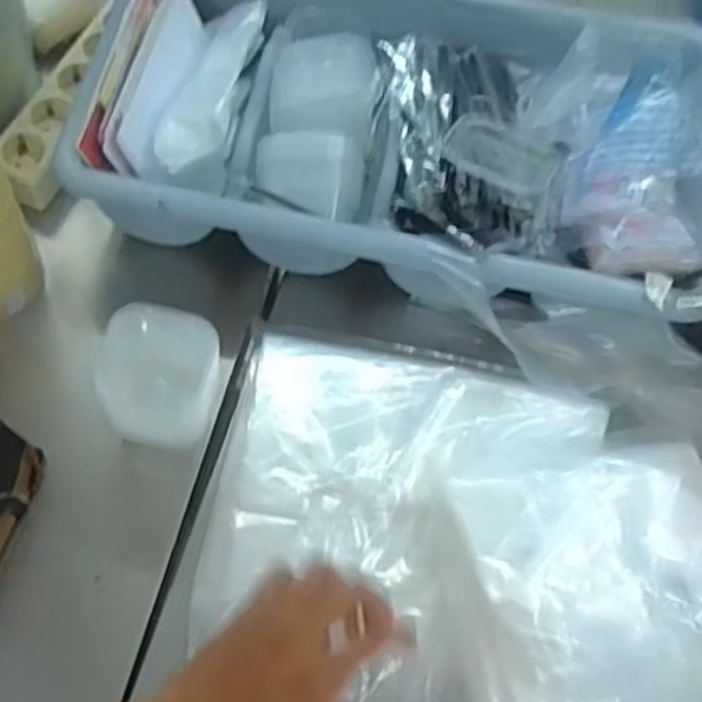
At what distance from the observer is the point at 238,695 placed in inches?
15.75

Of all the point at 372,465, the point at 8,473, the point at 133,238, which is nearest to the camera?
the point at 8,473

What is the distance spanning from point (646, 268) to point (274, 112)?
31.2 centimetres

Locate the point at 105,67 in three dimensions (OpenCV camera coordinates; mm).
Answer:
(-198, -224, 664)

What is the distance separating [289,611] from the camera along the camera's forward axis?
42.1cm

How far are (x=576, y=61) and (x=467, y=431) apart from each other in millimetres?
307

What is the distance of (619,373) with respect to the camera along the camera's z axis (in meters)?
0.689

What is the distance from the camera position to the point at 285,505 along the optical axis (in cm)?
56.6

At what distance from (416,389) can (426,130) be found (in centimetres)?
21.1

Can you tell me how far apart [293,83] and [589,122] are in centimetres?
23.3

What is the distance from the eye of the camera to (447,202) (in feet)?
2.116

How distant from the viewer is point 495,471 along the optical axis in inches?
23.18

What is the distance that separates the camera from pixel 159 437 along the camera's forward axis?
22.49 inches

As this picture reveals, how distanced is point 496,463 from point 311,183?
26.2cm

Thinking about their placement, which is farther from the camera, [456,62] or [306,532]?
[456,62]

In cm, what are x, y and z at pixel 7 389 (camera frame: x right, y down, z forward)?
(-31.7, 3.5, 71.6)

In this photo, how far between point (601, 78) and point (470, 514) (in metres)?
0.362

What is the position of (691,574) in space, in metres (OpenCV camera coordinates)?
(0.236, 0.159, 0.588)

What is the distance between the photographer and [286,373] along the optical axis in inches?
24.53

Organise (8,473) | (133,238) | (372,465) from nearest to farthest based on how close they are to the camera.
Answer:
1. (8,473)
2. (372,465)
3. (133,238)

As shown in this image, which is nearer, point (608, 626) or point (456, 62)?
point (608, 626)

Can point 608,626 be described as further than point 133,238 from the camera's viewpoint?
No

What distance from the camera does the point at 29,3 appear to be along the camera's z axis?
2.463ft
